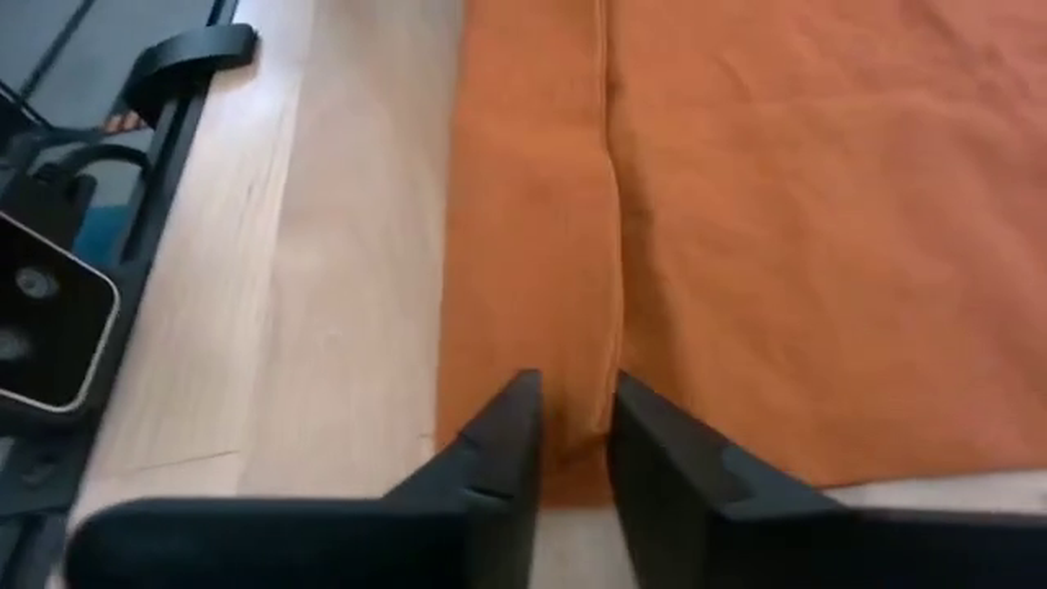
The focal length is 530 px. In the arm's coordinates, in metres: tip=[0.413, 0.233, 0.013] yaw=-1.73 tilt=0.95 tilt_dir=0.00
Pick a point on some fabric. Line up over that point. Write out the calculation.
Fabric: pixel (746, 202)
Spot straight below the gripper: (586, 417)
Error right in the image ≈ 0.050 m
Error up in the image ≈ 0.065 m
Image right, in the arm's axes = (cos(yaw), sin(yaw)) = (cos(-1.73), sin(-1.73)) = (-0.159, -0.987)
Image up, in the arm's axes = (-sin(yaw), cos(yaw)) = (0.987, -0.159)
Move = error right * image right + error up * image up = 0.050 * (-0.159, -0.987) + 0.065 * (0.987, -0.159) = (0.056, -0.060) m
Target = tip + move = (0.413, 0.233) + (0.056, -0.060) = (0.469, 0.173) m
Length of the move = sqrt(0.056^2 + (-0.060)^2) = 0.082 m
Lined up already (within 0.02 m)? 0.082 >= 0.02, so no
